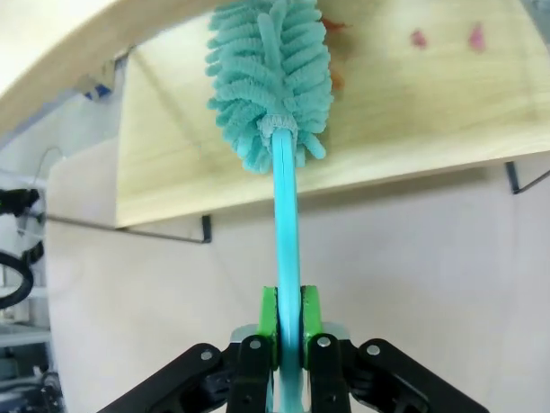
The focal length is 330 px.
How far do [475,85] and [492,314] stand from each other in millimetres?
254

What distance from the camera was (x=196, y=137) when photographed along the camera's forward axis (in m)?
0.26

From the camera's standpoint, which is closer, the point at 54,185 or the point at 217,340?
the point at 217,340

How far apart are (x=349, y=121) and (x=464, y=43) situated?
0.12 m

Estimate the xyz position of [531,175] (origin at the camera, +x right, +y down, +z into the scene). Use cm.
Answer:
(30.8, -3.8, 30.1)

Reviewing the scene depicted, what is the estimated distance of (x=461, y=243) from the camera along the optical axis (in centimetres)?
32.2

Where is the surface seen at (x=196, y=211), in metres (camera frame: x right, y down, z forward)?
(-0.063, 0.004, 0.253)

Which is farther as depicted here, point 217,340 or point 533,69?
point 217,340

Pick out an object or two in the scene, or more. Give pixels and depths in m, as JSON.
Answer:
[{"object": "teal duster", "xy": [270, 68], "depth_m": 0.148}]

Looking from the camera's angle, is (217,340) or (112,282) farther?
(112,282)

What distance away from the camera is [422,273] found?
333 mm

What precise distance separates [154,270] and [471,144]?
423mm

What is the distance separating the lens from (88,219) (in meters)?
0.51

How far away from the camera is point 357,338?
0.34 meters

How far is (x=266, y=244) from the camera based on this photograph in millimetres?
397

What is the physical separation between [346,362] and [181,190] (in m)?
0.20

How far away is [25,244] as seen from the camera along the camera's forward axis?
1.87 meters

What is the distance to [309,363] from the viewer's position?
97mm
